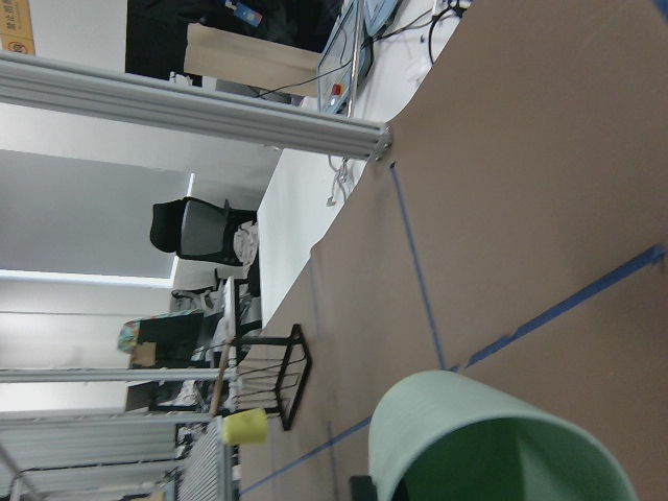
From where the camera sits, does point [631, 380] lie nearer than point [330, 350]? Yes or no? yes
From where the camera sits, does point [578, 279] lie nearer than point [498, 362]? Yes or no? yes
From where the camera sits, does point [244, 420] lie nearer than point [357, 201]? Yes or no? no
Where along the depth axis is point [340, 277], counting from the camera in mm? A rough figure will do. about 943 mm
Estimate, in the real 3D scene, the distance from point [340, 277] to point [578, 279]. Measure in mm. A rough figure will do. about 549 mm
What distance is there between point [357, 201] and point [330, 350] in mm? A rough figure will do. about 303 mm
